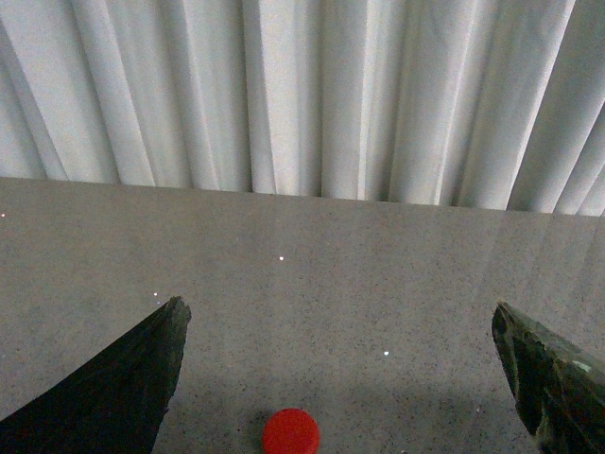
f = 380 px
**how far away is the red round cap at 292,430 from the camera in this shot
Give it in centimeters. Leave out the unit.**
25.4

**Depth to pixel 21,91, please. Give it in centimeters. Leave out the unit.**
65.2

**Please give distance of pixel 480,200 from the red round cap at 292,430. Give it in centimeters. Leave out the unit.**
55.8

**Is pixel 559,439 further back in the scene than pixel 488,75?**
no

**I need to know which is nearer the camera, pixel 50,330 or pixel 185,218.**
pixel 50,330

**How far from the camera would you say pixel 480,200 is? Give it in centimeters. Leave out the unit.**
66.6

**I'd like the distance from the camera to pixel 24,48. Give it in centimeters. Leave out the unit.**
60.0

